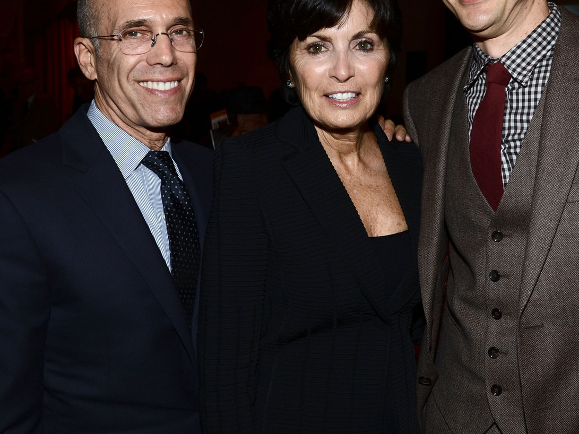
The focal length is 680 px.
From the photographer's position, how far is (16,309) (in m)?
1.37

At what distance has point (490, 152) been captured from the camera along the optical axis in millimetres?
1419

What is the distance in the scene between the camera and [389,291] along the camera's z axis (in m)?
1.61

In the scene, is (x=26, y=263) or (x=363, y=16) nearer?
(x=26, y=263)

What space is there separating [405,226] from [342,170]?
222mm

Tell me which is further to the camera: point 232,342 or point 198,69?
point 198,69

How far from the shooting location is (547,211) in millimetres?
1252

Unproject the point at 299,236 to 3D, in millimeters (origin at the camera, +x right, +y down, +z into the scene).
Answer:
(26, 43, 1571)

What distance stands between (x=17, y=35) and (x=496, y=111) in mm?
12530

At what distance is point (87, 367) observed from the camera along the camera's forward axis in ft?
4.84

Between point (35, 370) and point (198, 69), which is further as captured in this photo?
point (198, 69)

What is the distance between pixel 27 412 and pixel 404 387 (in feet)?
2.65

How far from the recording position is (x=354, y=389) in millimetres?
1585

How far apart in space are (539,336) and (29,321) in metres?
0.99

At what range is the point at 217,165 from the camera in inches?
62.0

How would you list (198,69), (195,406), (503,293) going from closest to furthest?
1. (503,293)
2. (195,406)
3. (198,69)

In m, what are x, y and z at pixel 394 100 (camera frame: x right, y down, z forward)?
(2.06, -2.29, 13.04)

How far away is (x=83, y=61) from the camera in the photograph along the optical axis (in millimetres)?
1684

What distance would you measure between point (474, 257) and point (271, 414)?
575 mm

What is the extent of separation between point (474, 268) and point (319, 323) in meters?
0.38

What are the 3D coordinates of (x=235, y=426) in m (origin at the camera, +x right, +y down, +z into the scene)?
(-0.11, 0.45, 1.50)

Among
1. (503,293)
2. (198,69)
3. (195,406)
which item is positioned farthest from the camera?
(198,69)

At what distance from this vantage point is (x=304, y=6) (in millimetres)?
1642
